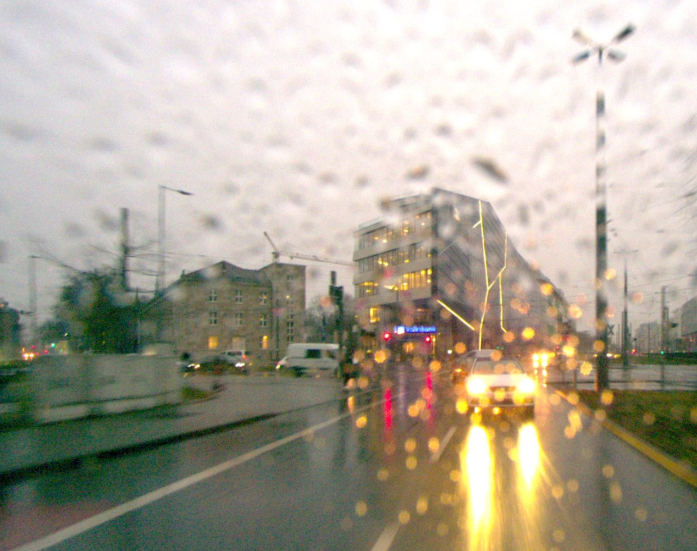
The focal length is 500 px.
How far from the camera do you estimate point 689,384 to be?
2133 cm

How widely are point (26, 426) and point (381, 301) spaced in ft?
205

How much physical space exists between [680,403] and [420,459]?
36.1ft

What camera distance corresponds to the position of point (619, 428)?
8.80 meters

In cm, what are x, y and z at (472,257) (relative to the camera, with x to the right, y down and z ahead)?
(1867, -291, 7430)

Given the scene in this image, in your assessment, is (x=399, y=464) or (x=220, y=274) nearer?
(x=399, y=464)

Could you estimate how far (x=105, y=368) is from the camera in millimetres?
13299

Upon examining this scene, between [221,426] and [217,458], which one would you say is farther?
[221,426]

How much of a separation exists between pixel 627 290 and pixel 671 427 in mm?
46056

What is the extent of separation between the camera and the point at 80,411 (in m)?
12.6

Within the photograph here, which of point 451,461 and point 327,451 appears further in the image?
point 327,451

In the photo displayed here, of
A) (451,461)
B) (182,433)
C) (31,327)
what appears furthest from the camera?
(31,327)

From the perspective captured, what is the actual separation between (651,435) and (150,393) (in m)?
12.3

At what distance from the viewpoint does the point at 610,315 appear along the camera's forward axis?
15.5 meters

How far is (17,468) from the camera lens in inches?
333

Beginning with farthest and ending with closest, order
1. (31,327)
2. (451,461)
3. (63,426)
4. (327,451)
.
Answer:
(31,327) → (63,426) → (327,451) → (451,461)

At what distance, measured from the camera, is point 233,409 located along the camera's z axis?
15097 mm

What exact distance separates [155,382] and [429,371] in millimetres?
29035

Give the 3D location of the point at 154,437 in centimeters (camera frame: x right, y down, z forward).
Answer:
(-365, 322, 1075)

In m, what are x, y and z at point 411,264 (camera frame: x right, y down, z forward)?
(8.68, -1.45, 67.63)

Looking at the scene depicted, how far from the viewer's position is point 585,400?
14591 mm

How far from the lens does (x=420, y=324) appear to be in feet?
242

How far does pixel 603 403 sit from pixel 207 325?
74085 mm
